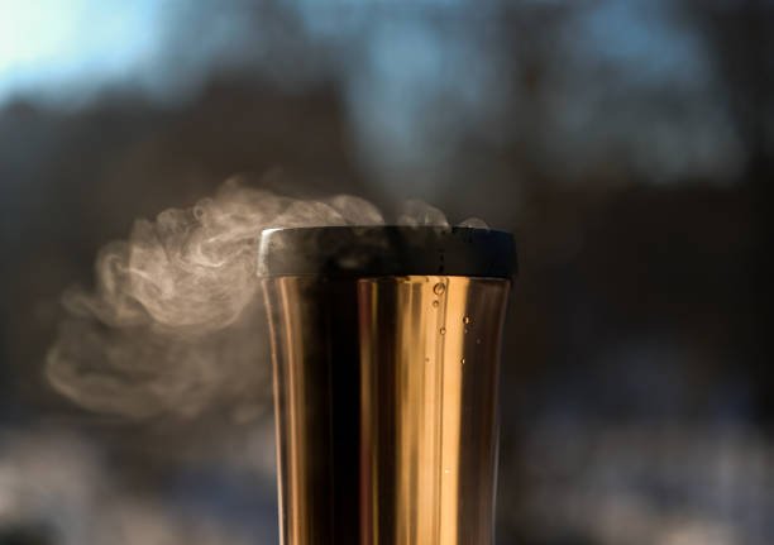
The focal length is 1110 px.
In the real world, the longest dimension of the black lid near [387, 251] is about 8.2 centimeters.
